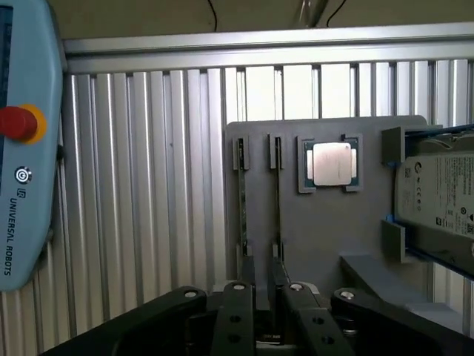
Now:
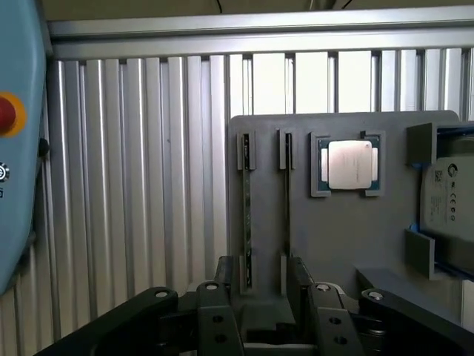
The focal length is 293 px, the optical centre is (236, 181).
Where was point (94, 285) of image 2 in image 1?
[105, 276]
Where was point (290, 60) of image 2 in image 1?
[279, 72]
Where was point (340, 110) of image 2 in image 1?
[323, 116]
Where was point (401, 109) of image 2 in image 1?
[377, 114]
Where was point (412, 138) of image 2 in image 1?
[385, 140]
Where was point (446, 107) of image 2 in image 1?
[416, 112]
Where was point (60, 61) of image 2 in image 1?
[73, 75]
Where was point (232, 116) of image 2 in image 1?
[228, 122]
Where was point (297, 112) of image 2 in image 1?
[285, 118]
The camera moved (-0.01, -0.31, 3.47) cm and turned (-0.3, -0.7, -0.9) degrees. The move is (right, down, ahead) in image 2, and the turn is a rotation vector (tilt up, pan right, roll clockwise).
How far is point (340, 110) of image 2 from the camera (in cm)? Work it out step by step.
Match in image 1: (323, 116)
Lens distortion: small
Corrected for the turn = (323, 116) rotated by (0.3, 0.7, 0.9) degrees = (328, 116)
Shift in x = 328 - 340 = -12 px
Pixels from centre = 328 - 236 = 92 px
Depth = (focal length * move right - pixels from centre * move ahead) / shift = (293 * (-0.01) - 92 * 3.47) / (-12) = (-2.93 - 319.24) / (-12) = -322.17 / (-12) = 26.8 cm
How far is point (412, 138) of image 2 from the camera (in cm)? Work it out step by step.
Match in image 1: (385, 140)
Lens distortion: small
Corrected for the turn = (385, 140) rotated by (0.3, 0.7, 0.9) degrees = (390, 141)
Shift in x = 390 - 412 = -22 px
Pixels from centre = 390 - 236 = 154 px
Depth = (focal length * move right - pixels from centre * move ahead) / shift = (293 * (-0.01) - 154 * 3.47) / (-22) = (-2.93 - 534.38) / (-22) = -537.31 / (-22) = 24.4 cm
